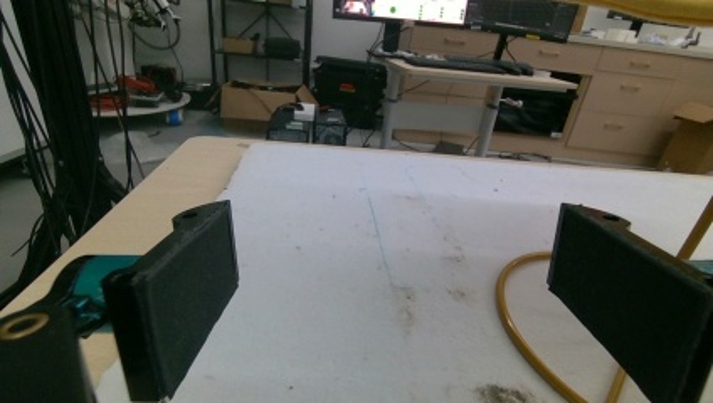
- Which sits closer to the camera, pixel 106,173 or pixel 527,157, in this frame?
- Pixel 106,173 is nearer.
- Camera-wise, pixel 543,101 or pixel 569,366, which is closer?
- The nearer one is pixel 569,366.
- does pixel 525,98 sit closer to the lens than pixel 202,219 does
Write 1 for yes and 0 for no.
- 0
- How far is pixel 653,200 from me, looking through this camera? A rough figure will do.
- Looks like 45 centimeters.
- need distance pixel 525,98 to pixel 106,173
A rough figure will do.
- Looks like 261 centimeters.
